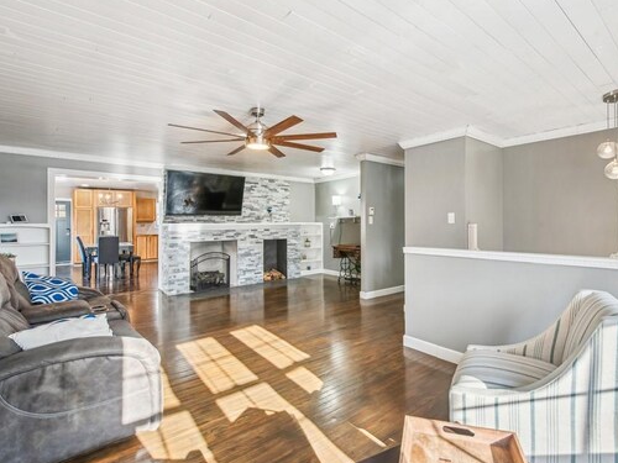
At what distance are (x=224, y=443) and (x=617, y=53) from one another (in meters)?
3.56

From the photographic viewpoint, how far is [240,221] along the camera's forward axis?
7.34 m

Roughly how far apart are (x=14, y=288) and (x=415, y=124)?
400 centimetres

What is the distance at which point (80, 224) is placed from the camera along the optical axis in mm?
10537

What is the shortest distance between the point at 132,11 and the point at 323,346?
10.5ft

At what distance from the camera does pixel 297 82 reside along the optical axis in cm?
258

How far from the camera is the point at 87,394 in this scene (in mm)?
1997

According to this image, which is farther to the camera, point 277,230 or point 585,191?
point 277,230

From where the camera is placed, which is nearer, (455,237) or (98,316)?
(98,316)

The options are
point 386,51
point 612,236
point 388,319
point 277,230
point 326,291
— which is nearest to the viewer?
point 386,51

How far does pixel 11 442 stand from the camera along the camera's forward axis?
184cm

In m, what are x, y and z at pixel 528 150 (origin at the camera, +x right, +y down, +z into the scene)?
(2.82, -1.05, 3.98)

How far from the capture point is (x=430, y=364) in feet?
10.2

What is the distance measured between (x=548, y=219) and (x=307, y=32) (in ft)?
12.1

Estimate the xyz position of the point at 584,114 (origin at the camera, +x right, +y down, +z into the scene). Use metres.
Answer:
(2.83, -1.21, 3.13)

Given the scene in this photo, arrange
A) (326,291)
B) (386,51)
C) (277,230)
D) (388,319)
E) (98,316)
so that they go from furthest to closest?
(277,230) > (326,291) > (388,319) > (98,316) > (386,51)

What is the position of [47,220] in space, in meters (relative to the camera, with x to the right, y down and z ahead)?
(-3.82, -0.18, 5.25)

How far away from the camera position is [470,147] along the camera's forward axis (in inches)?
146

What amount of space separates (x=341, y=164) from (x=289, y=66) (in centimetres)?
411

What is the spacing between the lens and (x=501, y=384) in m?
1.74

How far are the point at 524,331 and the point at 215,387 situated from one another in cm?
253

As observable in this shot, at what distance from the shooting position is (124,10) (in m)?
1.78

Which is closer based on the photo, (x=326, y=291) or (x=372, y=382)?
(x=372, y=382)
